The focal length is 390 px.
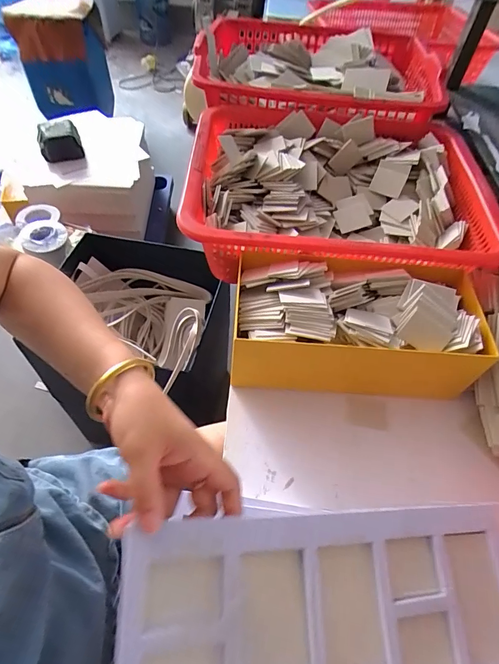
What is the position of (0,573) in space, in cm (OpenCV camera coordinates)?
(-17.7, 17.2, 27.7)

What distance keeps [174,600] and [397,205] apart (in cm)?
62.9

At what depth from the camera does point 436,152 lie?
0.653m

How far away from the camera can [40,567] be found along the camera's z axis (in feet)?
1.051

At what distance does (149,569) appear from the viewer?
26.2 centimetres

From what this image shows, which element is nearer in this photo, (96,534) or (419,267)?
(96,534)

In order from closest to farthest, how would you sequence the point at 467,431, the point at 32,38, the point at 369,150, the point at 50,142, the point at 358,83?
the point at 467,431 < the point at 369,150 < the point at 358,83 < the point at 50,142 < the point at 32,38

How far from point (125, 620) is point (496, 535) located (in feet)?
1.160

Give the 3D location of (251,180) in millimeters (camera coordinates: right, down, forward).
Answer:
(4, -245, 630)

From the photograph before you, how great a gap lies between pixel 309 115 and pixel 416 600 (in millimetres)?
722

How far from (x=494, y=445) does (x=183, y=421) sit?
1.252 feet

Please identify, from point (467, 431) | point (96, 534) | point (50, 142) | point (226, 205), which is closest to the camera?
point (96, 534)

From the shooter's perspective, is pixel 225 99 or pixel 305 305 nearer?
pixel 305 305

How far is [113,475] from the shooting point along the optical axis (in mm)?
486

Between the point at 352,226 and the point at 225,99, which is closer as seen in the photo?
the point at 352,226

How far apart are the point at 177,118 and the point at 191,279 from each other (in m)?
1.778

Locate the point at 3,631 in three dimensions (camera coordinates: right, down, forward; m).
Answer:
(-0.176, 0.214, 0.278)

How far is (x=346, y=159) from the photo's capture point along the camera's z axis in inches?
26.76

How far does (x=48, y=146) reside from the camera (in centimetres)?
131.9

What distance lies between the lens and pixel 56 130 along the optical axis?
133.1 cm

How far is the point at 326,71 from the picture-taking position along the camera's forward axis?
84.2 centimetres

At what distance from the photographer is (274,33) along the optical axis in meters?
0.933

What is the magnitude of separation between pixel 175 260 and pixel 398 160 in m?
0.565
